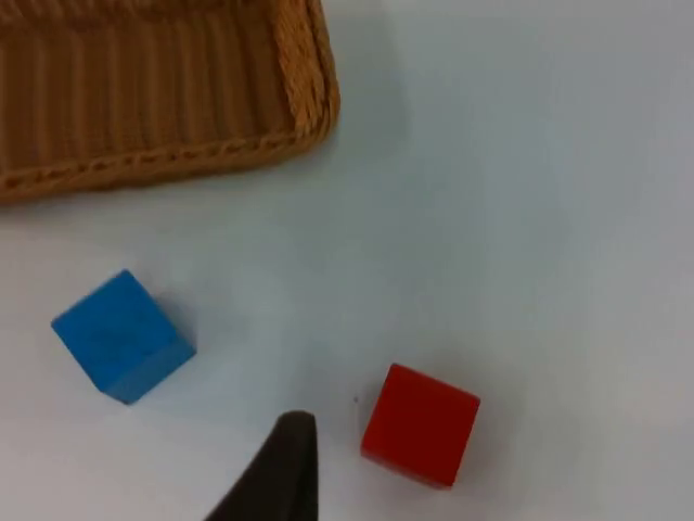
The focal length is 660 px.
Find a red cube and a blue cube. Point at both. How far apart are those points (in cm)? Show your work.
Red cube: at (422, 424), depth ~ 32.3 cm
Blue cube: at (123, 335), depth ~ 34.8 cm
Offset across the image ~ 16.0 cm
Depth offset = 34.8 - 32.3 = 2.5 cm
Distance = sqrt(offset across the image**2 + depth offset**2) = sqrt(16.0**2 + 2.5**2) = 16.2 cm
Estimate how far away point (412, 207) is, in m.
0.427
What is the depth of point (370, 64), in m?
0.471
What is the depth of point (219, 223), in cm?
42.6
